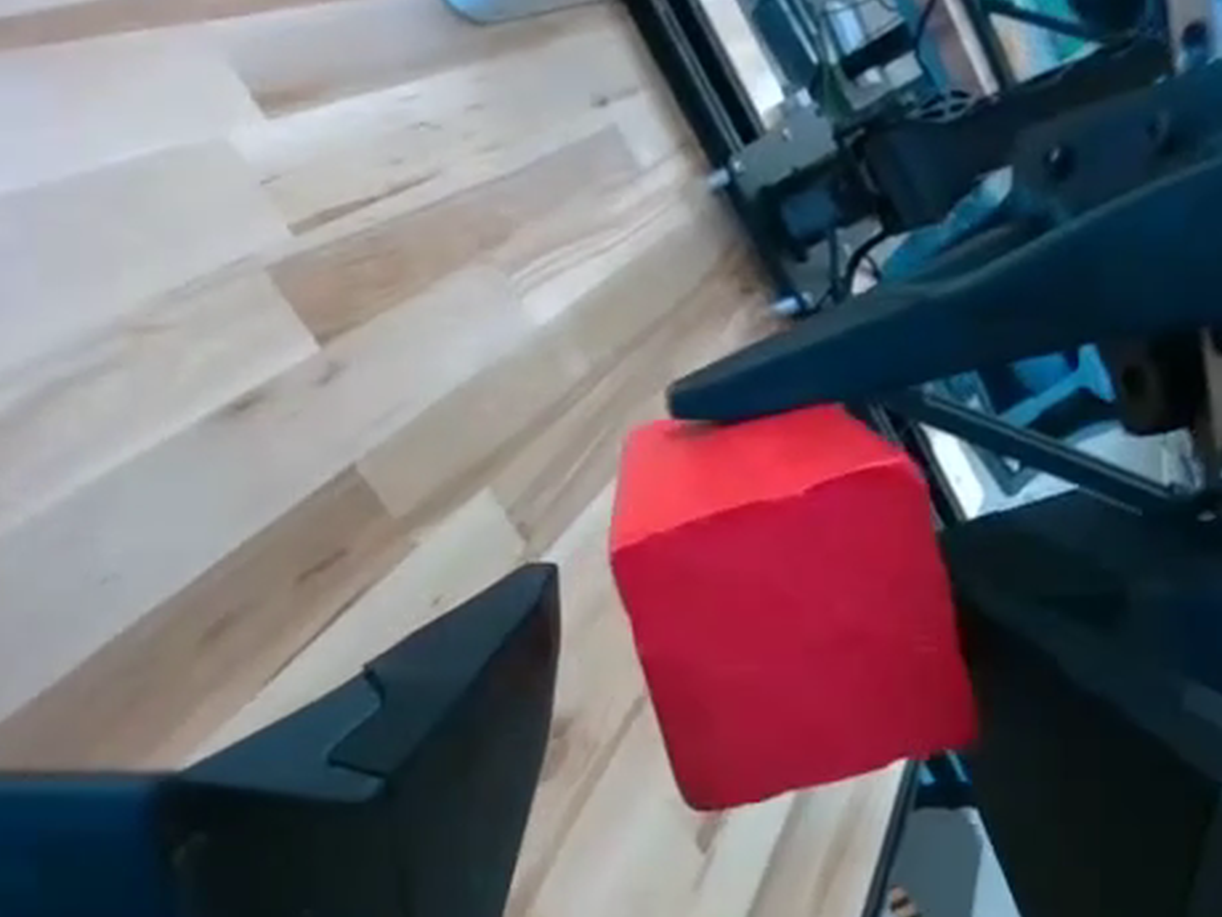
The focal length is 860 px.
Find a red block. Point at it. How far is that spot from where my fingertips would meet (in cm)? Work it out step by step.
Where the fingertips would meet: pixel (760, 610), depth ≈ 11.0 cm
Red block: pixel (777, 570), depth ≈ 8.0 cm
Forward = object depth - fingertip depth = 8.0 - 11.0 = -3.0 cm
Right of the fingertips ≈ -0.1 cm
Down from the fingertips ≈ -0.9 cm
Distance = sqrt(forward^2 + right^2 + down^2) = sqrt((-3.0)^2 + (-0.1)^2 + (-0.9)^2) = 3.1 cm
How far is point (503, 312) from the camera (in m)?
0.436
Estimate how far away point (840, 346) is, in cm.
11.2
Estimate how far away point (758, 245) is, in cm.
66.0
